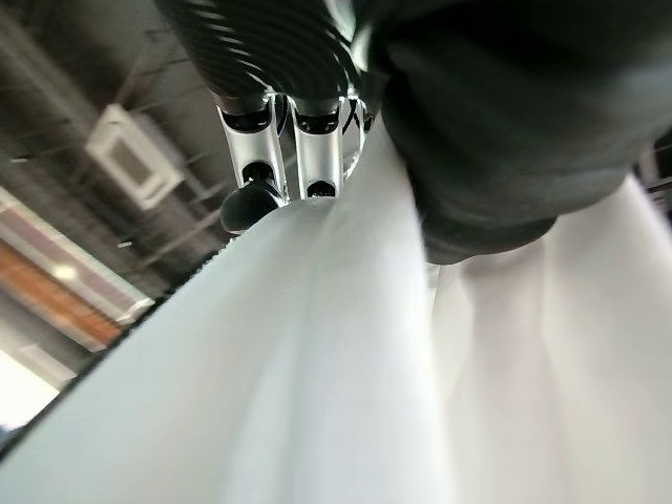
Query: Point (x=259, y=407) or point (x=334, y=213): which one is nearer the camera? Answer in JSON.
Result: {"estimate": "point (x=259, y=407)"}
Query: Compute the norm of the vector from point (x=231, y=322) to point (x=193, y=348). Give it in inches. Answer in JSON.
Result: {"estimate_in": 0.4}
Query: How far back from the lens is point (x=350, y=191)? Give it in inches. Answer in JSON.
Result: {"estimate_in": 3.1}
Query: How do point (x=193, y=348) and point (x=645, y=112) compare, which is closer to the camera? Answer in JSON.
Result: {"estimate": "point (x=645, y=112)"}
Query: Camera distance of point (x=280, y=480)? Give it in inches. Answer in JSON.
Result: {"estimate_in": 2.0}
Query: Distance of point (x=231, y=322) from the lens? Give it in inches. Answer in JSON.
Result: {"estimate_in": 2.9}
